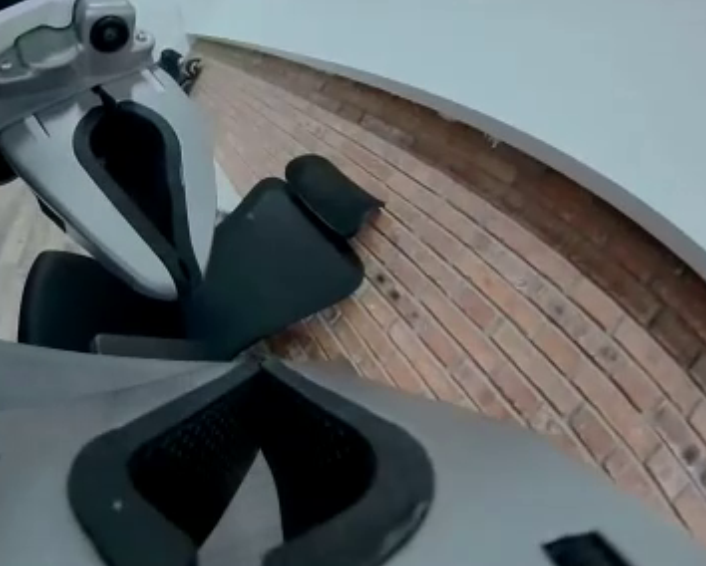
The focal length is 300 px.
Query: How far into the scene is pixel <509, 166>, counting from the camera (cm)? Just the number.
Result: 68.9
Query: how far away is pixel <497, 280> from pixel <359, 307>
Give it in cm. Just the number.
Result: 34.9
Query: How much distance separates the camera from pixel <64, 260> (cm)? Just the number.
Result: 60.1
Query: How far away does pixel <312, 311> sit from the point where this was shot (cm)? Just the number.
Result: 74.2
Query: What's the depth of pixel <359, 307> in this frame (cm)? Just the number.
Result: 84.7
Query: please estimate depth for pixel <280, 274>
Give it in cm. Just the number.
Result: 79.3
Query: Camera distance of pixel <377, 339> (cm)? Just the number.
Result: 80.6
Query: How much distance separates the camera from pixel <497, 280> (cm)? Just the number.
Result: 68.5
